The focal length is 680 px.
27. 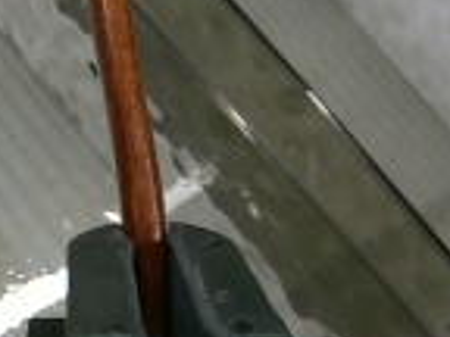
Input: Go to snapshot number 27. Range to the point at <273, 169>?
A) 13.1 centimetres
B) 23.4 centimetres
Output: B
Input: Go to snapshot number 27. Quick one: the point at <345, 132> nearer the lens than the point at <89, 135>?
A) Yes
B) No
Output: A
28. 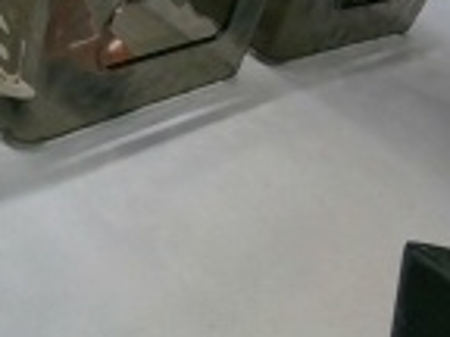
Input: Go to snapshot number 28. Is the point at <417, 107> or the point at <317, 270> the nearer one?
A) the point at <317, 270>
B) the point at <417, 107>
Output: A
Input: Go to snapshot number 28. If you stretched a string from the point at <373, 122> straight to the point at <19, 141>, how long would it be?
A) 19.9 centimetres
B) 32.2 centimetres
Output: A
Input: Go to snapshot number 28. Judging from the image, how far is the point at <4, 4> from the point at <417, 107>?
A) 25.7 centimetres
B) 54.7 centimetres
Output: A
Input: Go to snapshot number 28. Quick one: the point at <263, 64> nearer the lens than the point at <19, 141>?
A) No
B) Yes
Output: A
